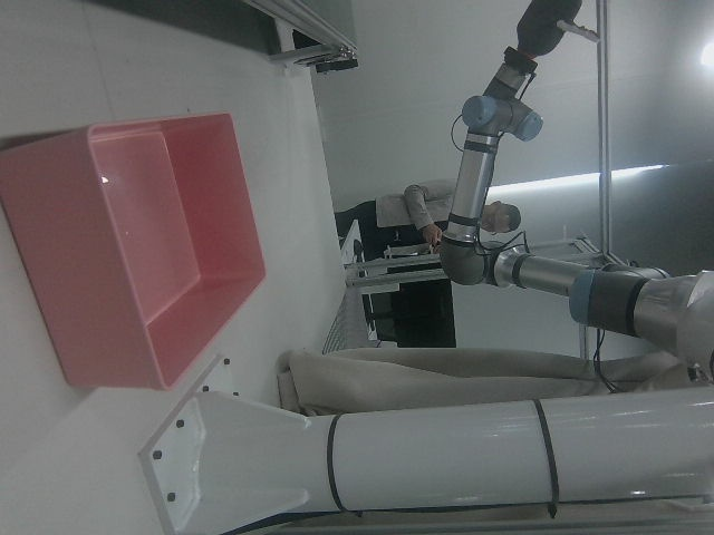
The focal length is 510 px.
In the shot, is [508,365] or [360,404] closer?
[360,404]

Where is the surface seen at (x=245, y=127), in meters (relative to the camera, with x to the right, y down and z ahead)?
(-0.232, -0.281, 1.049)

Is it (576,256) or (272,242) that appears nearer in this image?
(272,242)

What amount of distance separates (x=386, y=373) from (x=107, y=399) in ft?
1.98

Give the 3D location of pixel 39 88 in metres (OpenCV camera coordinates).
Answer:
(-0.308, -0.170, 0.494)

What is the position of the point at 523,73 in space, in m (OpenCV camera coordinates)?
(0.411, -0.482, 1.289)

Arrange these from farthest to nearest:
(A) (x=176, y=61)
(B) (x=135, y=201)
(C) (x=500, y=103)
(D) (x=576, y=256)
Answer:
(D) (x=576, y=256), (C) (x=500, y=103), (A) (x=176, y=61), (B) (x=135, y=201)

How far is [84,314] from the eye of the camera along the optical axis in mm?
455

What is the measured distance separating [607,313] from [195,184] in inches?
30.73

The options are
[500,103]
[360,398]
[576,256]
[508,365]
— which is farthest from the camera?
[576,256]

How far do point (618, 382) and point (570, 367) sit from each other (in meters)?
0.09

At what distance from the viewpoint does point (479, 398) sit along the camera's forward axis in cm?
101.8

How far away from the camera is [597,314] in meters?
1.00

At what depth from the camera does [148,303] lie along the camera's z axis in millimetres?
636

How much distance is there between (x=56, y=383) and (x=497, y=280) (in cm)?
111.7

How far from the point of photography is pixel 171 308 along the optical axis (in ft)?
2.21

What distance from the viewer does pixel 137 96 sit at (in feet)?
2.18

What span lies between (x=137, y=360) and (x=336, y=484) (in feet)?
1.00

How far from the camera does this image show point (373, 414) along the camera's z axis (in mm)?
692

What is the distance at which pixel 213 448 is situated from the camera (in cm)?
68.3

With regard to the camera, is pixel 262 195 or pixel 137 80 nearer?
pixel 137 80

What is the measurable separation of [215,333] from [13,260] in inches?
8.24

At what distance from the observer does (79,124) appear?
21.52 inches
